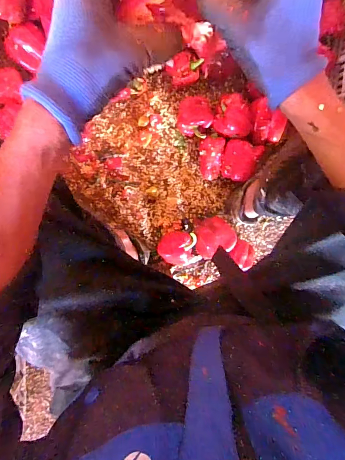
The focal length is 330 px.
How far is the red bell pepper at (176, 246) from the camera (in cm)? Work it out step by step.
Endpoints: (157, 246), (194, 246)
Real size ~ 8.8 cm
Size in pixels = 194 - 157 = 37 px
Distance from the camera = focal length * real size / size in pixels = 330 * 8.8 / 37 = 78.5 cm
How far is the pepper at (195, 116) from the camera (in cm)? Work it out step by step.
Endpoints: (200, 95), (200, 137)
Real size ~ 9.4 cm
Size in pixels = 137 - 95 = 42 px
Distance from the camera = focal length * real size / size in pixels = 330 * 9.4 / 42 = 73.9 cm
